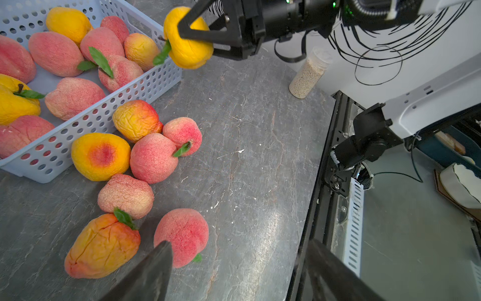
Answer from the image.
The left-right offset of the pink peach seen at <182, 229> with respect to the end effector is 71mm left.
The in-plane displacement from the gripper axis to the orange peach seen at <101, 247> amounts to 159mm left and 92mm down.
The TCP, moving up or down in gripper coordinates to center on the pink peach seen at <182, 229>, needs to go 89mm down.
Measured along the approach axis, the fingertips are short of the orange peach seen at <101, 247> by 65mm.
